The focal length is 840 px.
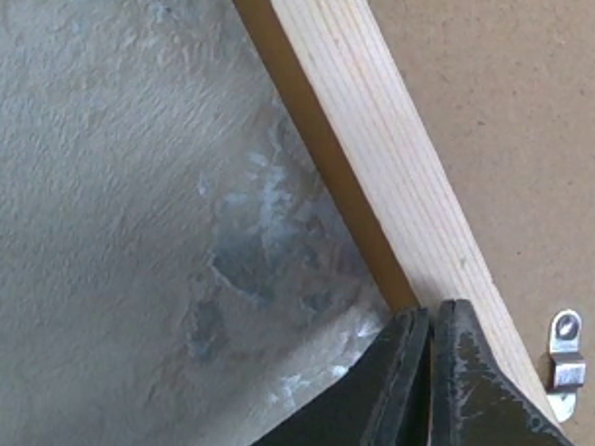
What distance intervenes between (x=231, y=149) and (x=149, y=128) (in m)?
0.01

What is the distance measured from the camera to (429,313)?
0.14m

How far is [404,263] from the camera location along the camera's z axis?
0.491ft

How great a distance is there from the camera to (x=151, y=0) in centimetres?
14.6

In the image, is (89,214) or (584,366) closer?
(89,214)

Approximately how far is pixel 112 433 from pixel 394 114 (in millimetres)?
73

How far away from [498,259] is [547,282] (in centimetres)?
1.3

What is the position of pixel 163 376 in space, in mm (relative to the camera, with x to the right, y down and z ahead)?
(-22, 27, 156)

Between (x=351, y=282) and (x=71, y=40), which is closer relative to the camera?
(x=71, y=40)

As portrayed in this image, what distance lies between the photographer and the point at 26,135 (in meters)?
0.14

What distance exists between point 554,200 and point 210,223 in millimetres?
67

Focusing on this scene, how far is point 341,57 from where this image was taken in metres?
0.14

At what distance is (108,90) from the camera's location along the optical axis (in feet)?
0.48

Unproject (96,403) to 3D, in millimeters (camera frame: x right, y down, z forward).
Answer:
(-33, 30, 154)

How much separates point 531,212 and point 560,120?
0.064 ft

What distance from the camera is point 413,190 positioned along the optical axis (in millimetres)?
147

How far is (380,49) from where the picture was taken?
0.14m

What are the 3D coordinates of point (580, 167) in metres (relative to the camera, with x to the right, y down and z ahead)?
(0.058, -0.011, 0.165)

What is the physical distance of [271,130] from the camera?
0.15 m
